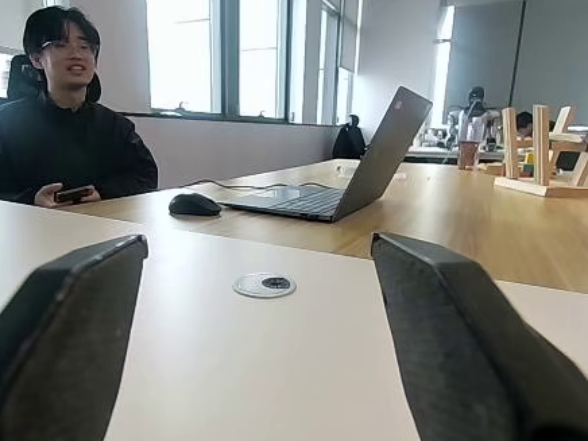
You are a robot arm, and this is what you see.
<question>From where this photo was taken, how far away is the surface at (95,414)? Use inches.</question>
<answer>Somewhere near 2.7in.</answer>
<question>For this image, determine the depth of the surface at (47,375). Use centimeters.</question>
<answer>It's about 5.6cm away.</answer>
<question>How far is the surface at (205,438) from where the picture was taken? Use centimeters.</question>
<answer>Depth: 19.0cm.</answer>
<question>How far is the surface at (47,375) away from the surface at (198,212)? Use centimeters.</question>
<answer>67.9cm</answer>
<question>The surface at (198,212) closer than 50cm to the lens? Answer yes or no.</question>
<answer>no</answer>
